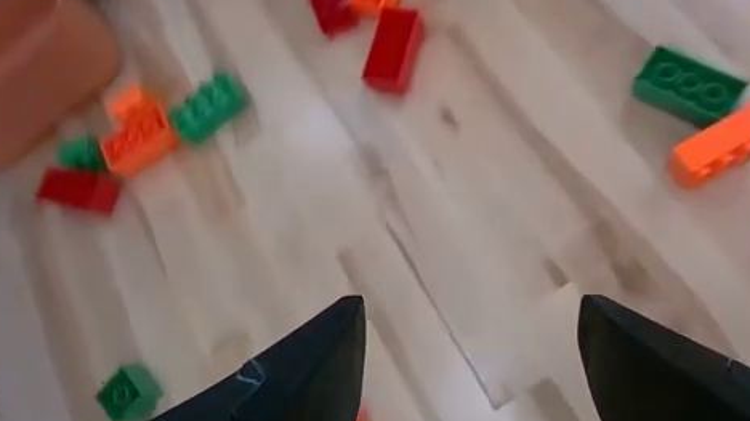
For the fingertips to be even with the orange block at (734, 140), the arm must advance 8.6 inches.
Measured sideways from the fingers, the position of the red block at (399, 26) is 1.5 inches left.
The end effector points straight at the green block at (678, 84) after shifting 5.9 inches right and 1.1 inches up.
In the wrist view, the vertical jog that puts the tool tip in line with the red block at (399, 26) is 2.5 inches up.
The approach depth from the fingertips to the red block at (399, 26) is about 13.4 inches.
